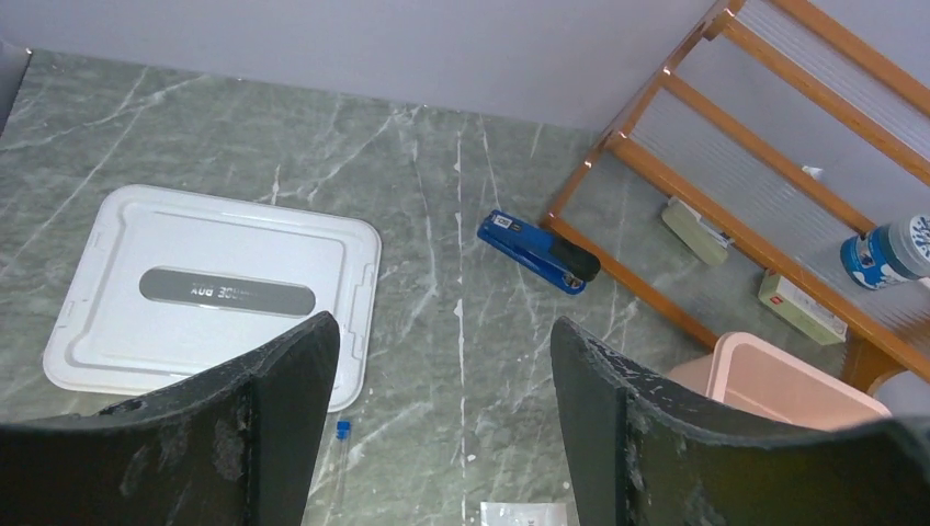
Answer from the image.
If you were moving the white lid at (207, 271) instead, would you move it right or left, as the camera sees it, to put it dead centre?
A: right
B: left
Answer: A
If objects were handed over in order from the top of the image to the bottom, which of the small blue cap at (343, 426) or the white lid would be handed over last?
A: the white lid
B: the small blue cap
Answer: B
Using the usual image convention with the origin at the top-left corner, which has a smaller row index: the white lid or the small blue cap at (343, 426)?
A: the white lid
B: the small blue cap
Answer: A
